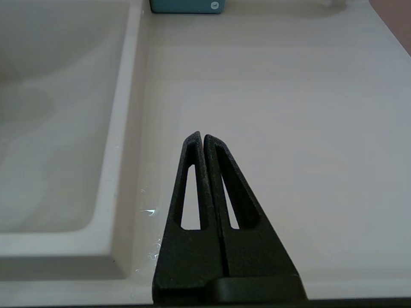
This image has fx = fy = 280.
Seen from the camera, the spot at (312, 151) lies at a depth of 31.1 centimeters.
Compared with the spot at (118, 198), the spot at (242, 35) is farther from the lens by 21.4 centimeters.
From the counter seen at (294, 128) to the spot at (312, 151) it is 3.5 centimeters.
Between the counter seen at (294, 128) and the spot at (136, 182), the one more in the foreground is the spot at (136, 182).
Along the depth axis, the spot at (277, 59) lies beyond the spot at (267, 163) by 9.4 centimeters.
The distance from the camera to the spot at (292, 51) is 40.6 centimeters.
